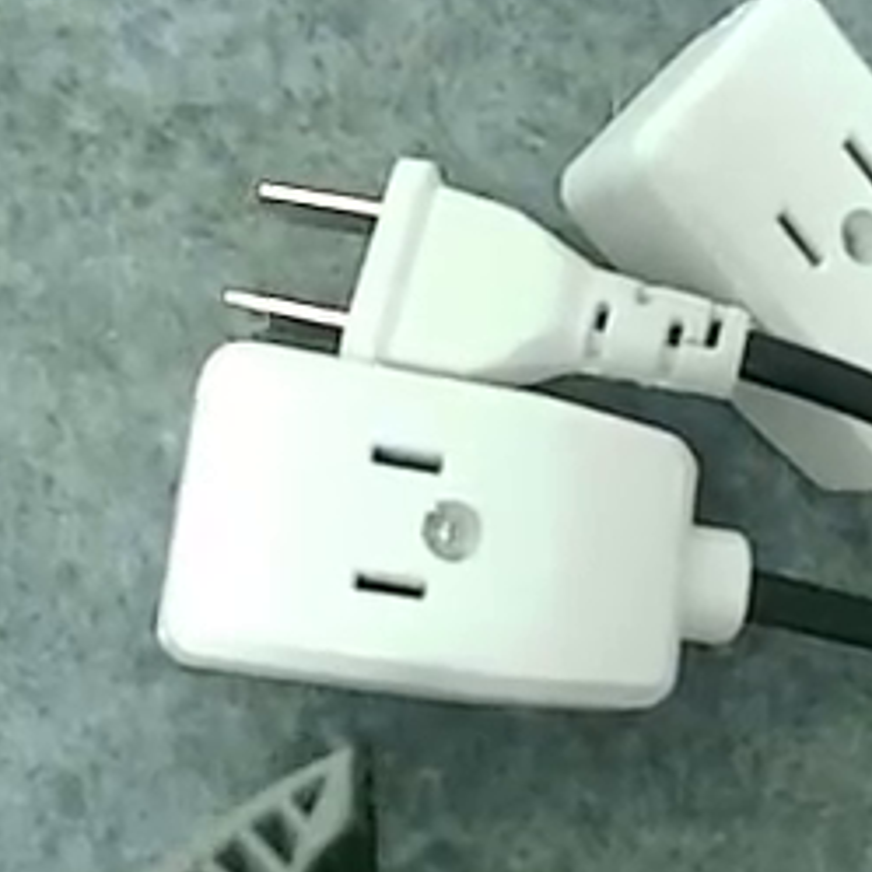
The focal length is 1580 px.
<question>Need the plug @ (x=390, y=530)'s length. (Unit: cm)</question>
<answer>roughly 5.7 centimetres</answer>
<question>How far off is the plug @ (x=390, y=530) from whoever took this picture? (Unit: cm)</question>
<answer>roughly 14.8 centimetres</answer>
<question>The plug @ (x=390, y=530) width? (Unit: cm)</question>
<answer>roughly 3.0 centimetres</answer>
